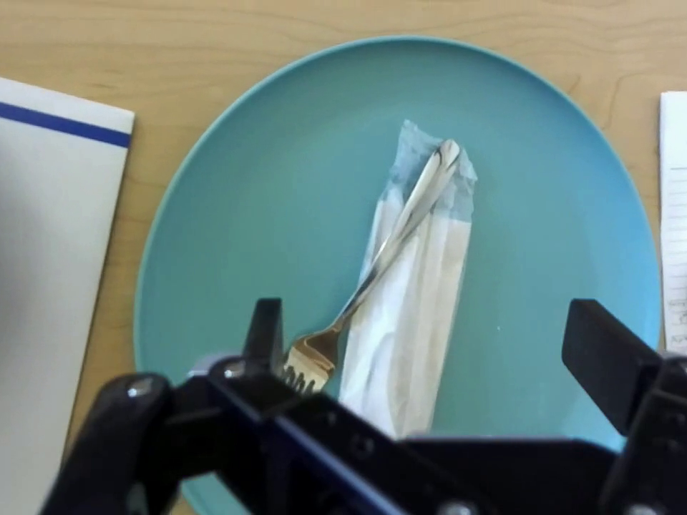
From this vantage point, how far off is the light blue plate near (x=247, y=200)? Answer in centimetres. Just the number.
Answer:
23.6
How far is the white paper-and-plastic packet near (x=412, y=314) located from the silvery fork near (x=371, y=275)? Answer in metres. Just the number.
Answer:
0.026
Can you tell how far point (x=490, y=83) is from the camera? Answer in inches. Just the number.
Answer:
10.5
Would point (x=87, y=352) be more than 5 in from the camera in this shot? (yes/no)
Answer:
Yes.
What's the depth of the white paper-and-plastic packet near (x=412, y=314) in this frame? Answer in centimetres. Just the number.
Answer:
24.3
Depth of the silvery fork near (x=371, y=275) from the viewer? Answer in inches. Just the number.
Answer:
9.6
